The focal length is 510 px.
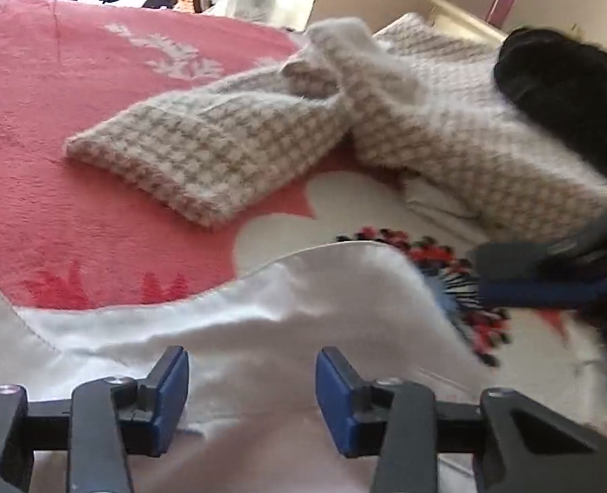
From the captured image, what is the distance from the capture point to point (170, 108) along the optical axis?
0.332m

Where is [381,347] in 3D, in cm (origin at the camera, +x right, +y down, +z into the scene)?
(3.3, 4.2, 20.8)

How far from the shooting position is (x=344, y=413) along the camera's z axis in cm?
10.4

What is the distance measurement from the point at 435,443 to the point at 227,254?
0.210 meters

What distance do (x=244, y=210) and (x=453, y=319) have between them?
0.143m

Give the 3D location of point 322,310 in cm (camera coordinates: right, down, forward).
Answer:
(0.8, 2.6, 21.0)

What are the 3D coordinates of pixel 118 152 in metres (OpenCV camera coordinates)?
(-0.110, -0.057, 0.290)

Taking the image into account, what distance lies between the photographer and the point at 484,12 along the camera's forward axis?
5.824 feet

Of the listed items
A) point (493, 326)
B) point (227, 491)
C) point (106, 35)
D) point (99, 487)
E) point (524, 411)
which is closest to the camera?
point (99, 487)

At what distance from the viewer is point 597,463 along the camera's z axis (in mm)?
68

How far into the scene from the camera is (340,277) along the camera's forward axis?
21.4 centimetres

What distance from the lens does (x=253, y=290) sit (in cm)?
21.4

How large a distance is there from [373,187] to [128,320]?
0.239 meters

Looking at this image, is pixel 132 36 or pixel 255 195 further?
pixel 132 36

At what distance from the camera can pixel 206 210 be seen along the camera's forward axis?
28.4 centimetres

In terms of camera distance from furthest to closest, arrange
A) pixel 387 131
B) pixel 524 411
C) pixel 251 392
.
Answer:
pixel 387 131 > pixel 251 392 > pixel 524 411

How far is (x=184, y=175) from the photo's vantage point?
0.294m

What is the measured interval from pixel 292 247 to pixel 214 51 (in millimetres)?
302

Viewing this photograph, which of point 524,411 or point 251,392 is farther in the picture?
point 251,392

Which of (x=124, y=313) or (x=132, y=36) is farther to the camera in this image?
(x=132, y=36)

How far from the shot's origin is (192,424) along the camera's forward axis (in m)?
0.172

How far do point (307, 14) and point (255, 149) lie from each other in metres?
1.465
